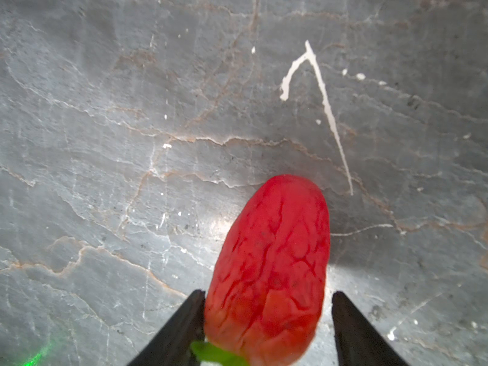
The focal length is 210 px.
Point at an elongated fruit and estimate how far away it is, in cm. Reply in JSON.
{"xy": [266, 291], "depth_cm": 7.0}
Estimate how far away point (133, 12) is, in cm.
10.0
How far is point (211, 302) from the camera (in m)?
0.07
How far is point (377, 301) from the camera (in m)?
0.11
